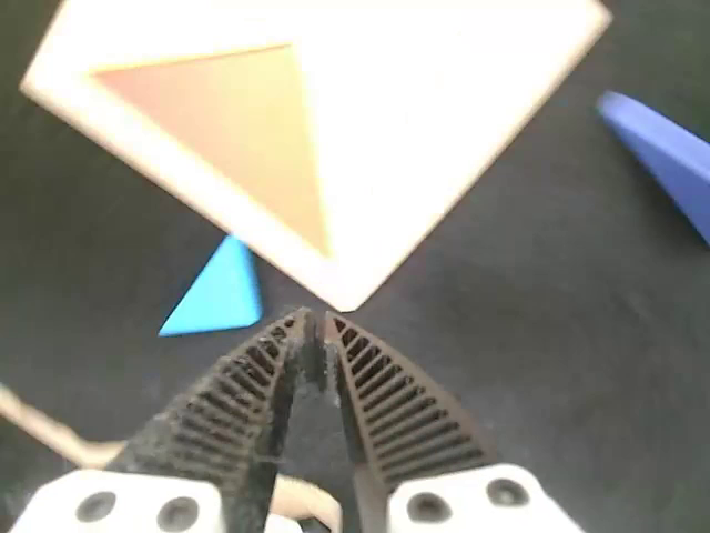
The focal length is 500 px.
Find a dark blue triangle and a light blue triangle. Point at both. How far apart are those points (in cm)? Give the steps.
Dark blue triangle: pixel (666, 138), depth ~ 15.8 cm
Light blue triangle: pixel (216, 293), depth ~ 17.6 cm
Difference in the image plane ~ 15.4 cm
Depth difference = 17.6 - 15.8 = 1.8 cm
Distance = sqrt(difference in the image plane**2 + depth difference**2) = sqrt(15.4**2 + 1.8**2) = 15.5 cm
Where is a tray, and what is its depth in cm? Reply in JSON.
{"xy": [444, 123], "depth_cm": 16.4}
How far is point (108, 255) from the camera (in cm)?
17.4
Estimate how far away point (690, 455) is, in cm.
21.4
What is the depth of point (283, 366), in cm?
10.9
